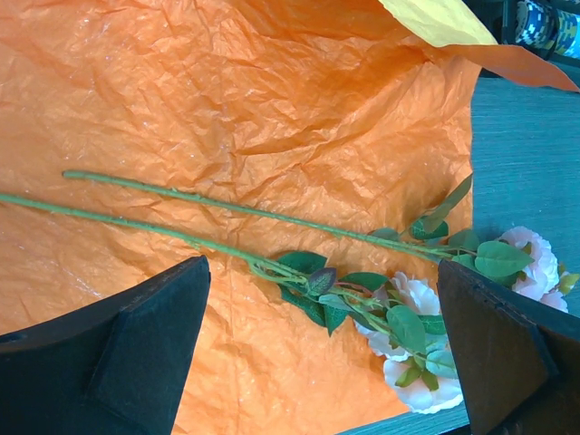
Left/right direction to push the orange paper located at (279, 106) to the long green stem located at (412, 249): right.
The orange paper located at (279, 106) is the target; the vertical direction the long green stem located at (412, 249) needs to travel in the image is up.
